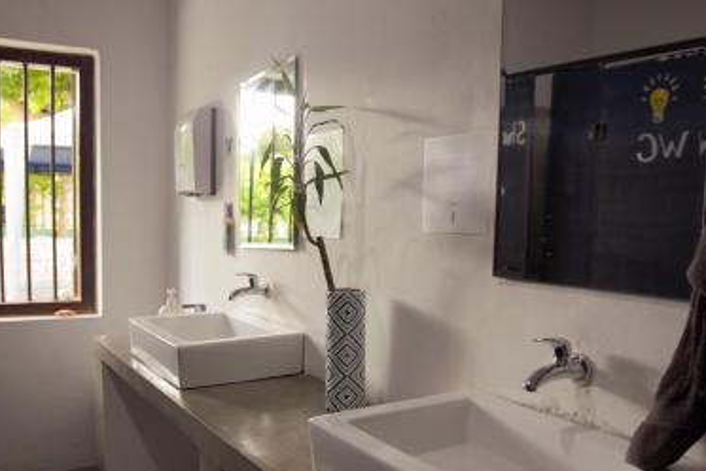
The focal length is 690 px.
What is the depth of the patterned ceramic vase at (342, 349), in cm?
167.7
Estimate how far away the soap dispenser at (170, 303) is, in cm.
276.4
